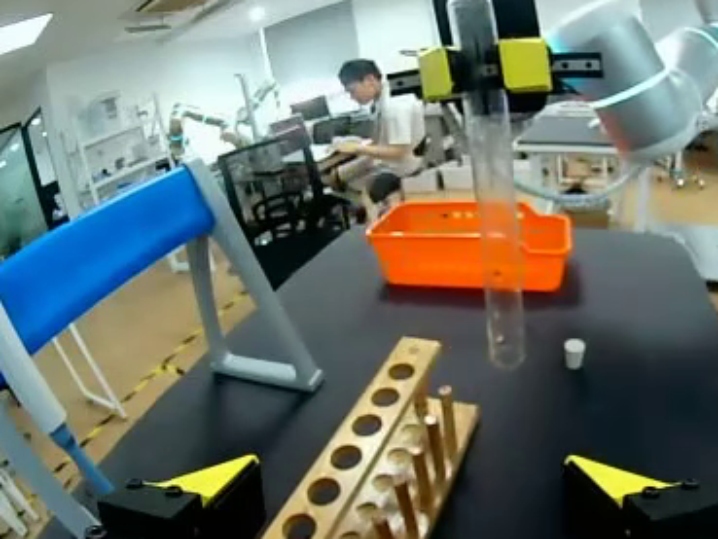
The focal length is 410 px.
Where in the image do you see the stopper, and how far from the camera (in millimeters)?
(573, 353), 380 millimeters

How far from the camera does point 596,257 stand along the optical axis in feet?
1.957

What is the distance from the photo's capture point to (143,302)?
2.955m

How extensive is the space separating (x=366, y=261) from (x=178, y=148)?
8.754 feet

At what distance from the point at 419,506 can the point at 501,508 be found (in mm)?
66

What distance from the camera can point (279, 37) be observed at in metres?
5.658

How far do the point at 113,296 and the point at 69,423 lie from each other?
1737 mm

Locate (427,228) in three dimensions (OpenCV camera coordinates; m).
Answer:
(0.117, -0.071, 0.707)

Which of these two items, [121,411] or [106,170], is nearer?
[121,411]

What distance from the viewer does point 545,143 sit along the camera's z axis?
5.346 ft

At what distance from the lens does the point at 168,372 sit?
6.486ft

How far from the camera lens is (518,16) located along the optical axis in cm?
22.1

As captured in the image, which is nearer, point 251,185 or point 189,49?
point 251,185

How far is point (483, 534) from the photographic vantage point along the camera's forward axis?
0.250 m

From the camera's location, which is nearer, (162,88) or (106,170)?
(106,170)

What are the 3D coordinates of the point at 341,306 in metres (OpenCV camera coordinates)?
(-0.026, 0.055, 0.613)

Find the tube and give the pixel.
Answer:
(491,195)

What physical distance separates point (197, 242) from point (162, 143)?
16.099ft

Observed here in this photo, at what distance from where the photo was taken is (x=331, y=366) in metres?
0.485
